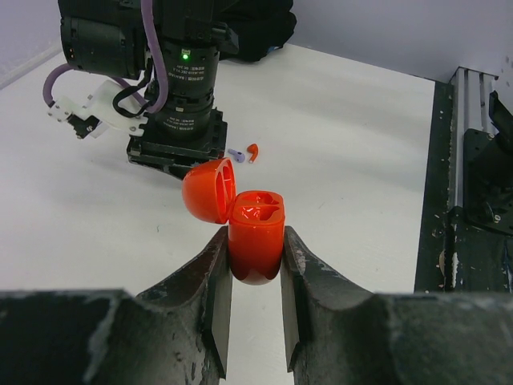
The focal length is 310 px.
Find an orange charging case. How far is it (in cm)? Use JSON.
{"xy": [253, 214], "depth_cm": 11.5}
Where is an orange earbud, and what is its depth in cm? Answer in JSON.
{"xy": [253, 148], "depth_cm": 46.4}
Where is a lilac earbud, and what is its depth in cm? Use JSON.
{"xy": [239, 156], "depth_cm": 45.2}
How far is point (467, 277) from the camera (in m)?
0.364
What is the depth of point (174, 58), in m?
0.254
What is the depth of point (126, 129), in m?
0.313
